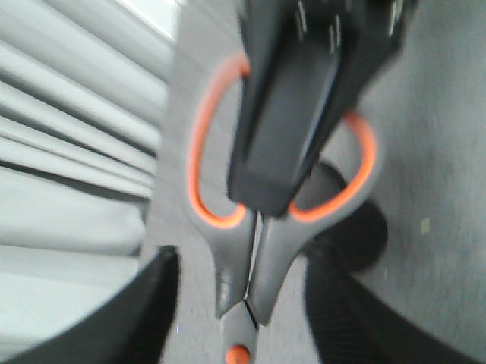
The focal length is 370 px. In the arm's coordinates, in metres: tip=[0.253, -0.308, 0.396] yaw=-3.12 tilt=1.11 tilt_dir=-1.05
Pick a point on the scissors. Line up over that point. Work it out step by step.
Scissors: pixel (245, 296)
Where the gripper would land: (476, 350)
Error right in the picture ≈ -0.030 m
Error up in the picture ≈ 0.004 m
Picture right, in the arm's axes = (cos(yaw), sin(yaw)) = (cos(-3.12), sin(-3.12)) = (-1.000, -0.022)
Picture up, in the arm's axes = (-sin(yaw), cos(yaw)) = (0.022, -1.000)
Move = error right × picture right + error up × picture up = -0.030 × (-1.000, -0.022) + 0.004 × (0.022, -1.000) = (0.030, -0.003) m
Target = tip + move = (0.253, -0.308) + (0.030, -0.003) = (0.283, -0.311) m
Distance to move = √(0.030² + (-0.003)²) = 0.030 m
Lined up to begin with (within 0.02 m)? 0.030 ≥ 0.02, so no
